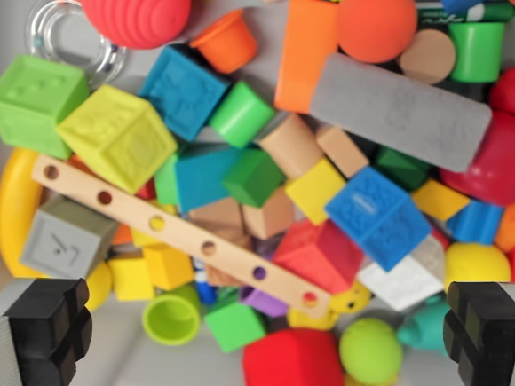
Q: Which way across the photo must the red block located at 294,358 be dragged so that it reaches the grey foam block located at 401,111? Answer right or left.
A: Right
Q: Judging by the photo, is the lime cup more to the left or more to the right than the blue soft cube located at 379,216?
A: Left
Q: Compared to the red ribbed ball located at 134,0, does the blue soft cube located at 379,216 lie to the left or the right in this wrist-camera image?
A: Right
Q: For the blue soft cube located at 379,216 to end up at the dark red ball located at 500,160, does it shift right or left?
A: Right
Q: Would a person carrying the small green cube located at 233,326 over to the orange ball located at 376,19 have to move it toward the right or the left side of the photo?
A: Right
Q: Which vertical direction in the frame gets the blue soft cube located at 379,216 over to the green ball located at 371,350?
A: Down
